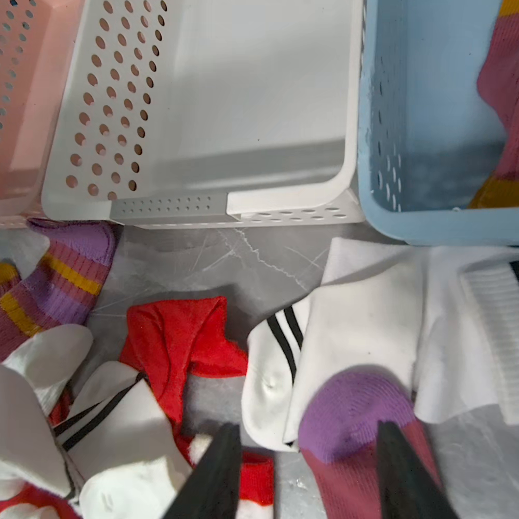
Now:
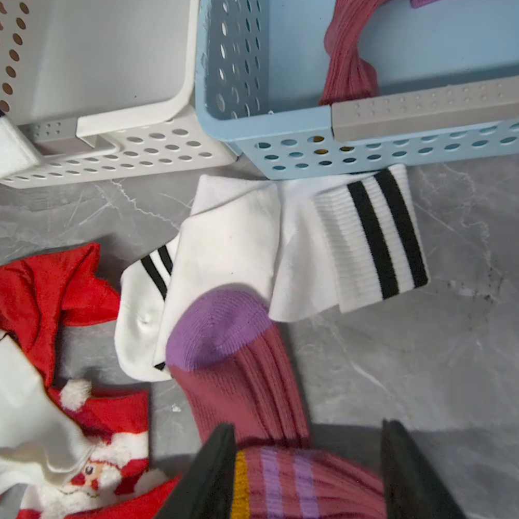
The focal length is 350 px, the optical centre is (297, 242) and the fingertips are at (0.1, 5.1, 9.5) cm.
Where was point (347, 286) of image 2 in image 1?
[515, 395]
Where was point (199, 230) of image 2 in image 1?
[335, 303]
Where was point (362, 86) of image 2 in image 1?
out of view
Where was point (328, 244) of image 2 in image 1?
[487, 337]
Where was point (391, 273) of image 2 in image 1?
out of view
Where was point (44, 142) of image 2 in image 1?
[193, 216]
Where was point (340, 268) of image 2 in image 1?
[507, 372]
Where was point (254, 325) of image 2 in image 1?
[395, 417]
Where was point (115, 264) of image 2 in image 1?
[240, 318]
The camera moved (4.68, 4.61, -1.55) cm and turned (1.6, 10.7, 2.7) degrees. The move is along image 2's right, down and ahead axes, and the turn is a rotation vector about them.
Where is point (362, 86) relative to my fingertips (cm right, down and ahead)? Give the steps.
In image 1: out of view, so can't triangulate
Estimated depth ≈ 20.0 cm
Right of the camera ≈ 3.7 cm
Down from the camera ≈ -8.3 cm
Offset = (right, down, depth) − fingertips = (3.7, -8.3, 20.0) − (0.1, 5.1, 9.5) = (3.6, -13.4, 10.5) cm
Between the fingers? no
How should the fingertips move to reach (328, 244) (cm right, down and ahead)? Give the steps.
In image 1: (487, 337)
Lens distortion: small
Without the rotation = (487, 337) rotated by (-1.6, -10.7, -2.7) degrees = (414, 333)
Shift in y = 333 − 244 = 89 px
Pixels from centre = 333 − 242 = 91 px
Depth = (focal length × move down − pixels from centre × move ahead) ÷ shift = (350 × 4.61 − 91 × (-1.55)) ÷ 89 = (1613.5 − (-141.05)) ÷ 89 = 1754.55 ÷ 89 = 19.7 cm
Right of the camera = (x − centre x) × depth ÷ focal length = (328 − 297) × 19.7 ÷ 350 = 1.7 cm
Down from the camera = (y − centre y) × depth ÷ focal length = (244 − 242) × 19.7 ÷ 350 = 0.1 cm
Offset = (right, down, depth) − fingertips = (1.7, 0.1, 19.7) − (0.1, 5.1, 9.5) = (1.6, -5.0, 10.2) cm
Between the fingers? no
